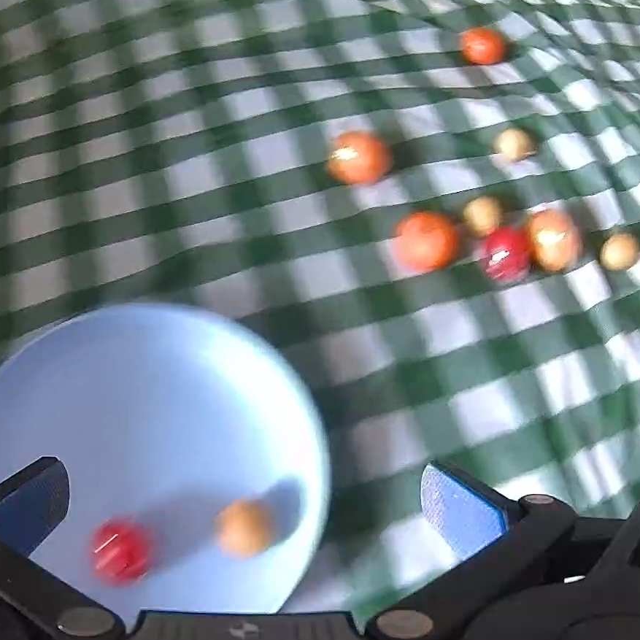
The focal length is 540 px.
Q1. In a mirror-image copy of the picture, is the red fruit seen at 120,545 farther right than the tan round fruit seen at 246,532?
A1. yes

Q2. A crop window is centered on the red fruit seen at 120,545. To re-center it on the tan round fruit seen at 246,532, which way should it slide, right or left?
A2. right

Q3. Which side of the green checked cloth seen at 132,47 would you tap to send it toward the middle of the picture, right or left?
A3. left

